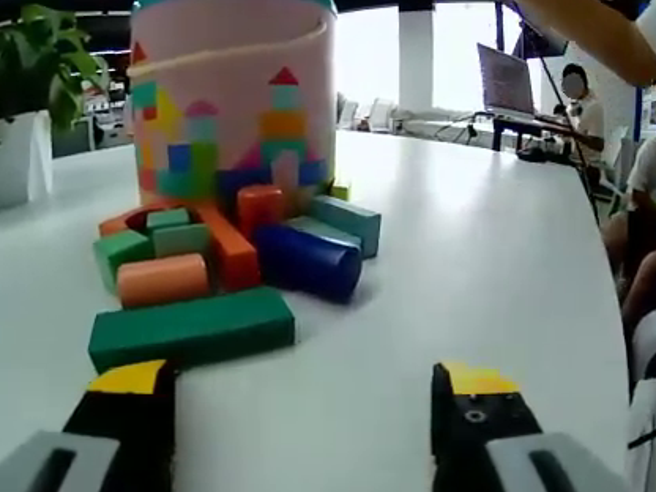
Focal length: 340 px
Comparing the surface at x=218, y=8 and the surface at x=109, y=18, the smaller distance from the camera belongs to the surface at x=218, y=8.
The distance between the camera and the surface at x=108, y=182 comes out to 16.7 inches.
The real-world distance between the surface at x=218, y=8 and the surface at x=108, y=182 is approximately 14.4 inches.
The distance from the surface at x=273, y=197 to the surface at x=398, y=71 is 177.8 inches.
